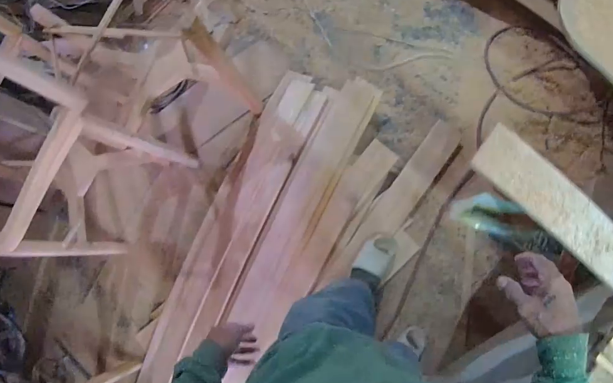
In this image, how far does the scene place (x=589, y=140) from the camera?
3.804 ft

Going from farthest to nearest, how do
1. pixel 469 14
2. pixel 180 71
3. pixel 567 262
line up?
pixel 469 14 → pixel 180 71 → pixel 567 262

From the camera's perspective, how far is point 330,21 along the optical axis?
4.717ft

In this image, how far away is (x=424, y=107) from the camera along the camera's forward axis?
4.328 feet

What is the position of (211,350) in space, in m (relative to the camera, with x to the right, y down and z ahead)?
(-0.154, 0.246, 0.558)

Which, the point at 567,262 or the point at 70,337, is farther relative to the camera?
the point at 70,337

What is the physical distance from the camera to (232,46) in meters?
1.525

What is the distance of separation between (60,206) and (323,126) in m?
1.277

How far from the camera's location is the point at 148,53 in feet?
4.026

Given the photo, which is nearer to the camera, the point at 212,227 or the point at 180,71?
the point at 180,71

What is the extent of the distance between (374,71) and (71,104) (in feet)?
3.368

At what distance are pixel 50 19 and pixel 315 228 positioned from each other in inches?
49.30

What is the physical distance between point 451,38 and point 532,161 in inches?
40.18

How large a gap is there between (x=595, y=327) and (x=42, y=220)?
2.102 meters

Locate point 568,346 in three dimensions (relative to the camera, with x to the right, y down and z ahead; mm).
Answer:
(288, 171, 330)

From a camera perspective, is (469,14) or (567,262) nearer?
(567,262)

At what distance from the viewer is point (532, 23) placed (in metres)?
1.213

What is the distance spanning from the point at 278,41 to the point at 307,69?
7.86 inches

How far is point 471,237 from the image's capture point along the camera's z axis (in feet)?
4.085

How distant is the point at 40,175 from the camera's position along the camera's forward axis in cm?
78.4

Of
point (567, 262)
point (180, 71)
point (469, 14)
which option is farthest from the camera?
point (469, 14)

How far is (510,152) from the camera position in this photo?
52.7cm

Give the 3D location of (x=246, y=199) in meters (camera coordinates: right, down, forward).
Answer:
(-0.211, 0.027, 1.339)
